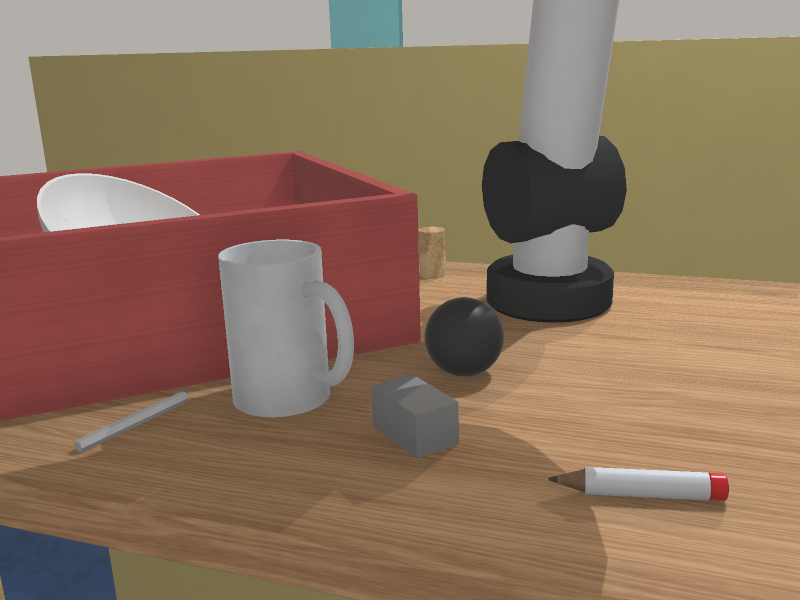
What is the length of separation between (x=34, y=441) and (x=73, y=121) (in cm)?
95.6

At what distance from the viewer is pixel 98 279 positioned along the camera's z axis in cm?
53.8

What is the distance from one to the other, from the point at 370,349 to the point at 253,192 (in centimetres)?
29.9

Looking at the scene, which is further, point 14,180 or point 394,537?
point 14,180

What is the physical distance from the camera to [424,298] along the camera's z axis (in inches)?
29.99

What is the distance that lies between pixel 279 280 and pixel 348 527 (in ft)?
0.543

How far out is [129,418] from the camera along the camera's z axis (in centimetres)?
51.9

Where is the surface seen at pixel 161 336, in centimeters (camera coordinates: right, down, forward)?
(-16.6, 2.5, 56.6)

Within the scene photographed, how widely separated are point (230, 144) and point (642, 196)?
615 mm

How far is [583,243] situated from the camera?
69.8 cm

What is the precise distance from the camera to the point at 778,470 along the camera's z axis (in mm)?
449

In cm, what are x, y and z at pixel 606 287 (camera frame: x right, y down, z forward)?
(17.7, -1.1, 69.5)

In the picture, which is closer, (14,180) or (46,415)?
(46,415)

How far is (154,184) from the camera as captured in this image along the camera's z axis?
814 millimetres

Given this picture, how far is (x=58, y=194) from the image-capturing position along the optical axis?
0.706 m

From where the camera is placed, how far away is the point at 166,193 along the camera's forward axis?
0.821 metres
